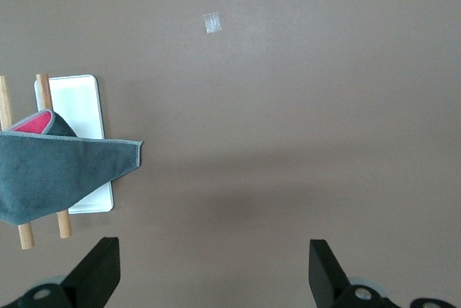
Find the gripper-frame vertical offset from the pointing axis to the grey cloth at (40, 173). Move the gripper 32 millimeters down.
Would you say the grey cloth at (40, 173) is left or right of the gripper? That's left.
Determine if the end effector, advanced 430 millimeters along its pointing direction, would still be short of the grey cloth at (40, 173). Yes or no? no
